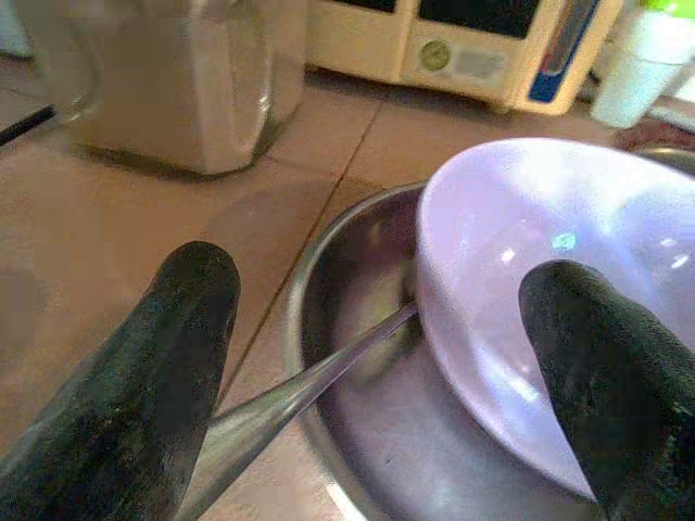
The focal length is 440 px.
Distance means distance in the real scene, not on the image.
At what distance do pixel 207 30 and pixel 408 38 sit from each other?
0.498 ft

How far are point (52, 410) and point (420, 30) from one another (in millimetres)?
296

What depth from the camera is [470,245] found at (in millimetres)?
175

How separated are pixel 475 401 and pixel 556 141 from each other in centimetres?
11.7

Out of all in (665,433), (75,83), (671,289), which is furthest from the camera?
(75,83)

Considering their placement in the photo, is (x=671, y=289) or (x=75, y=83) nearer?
(x=671, y=289)

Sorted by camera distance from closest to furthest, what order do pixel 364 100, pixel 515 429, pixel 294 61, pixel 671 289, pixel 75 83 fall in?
pixel 515 429 < pixel 671 289 < pixel 75 83 < pixel 294 61 < pixel 364 100

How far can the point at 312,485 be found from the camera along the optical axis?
139 millimetres

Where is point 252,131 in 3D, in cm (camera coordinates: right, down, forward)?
(-5.2, -6.9, 23.2)

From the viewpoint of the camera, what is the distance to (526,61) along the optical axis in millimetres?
281

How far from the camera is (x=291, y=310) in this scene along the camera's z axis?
15.1 cm

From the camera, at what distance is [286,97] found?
258 mm

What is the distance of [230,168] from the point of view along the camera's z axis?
9.26 inches

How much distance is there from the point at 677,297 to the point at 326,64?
259 millimetres

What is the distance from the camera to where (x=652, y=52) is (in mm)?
308

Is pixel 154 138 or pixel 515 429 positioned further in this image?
pixel 154 138

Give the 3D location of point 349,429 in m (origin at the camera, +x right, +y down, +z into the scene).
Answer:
(0.000, 0.057, 0.149)

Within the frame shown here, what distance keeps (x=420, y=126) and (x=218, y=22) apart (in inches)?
6.51

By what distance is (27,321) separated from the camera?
17.3cm

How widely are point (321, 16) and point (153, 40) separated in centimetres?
14.4

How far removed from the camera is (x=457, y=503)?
0.141 metres

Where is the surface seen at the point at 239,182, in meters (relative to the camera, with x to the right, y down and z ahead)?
(-0.062, -0.045, 0.246)
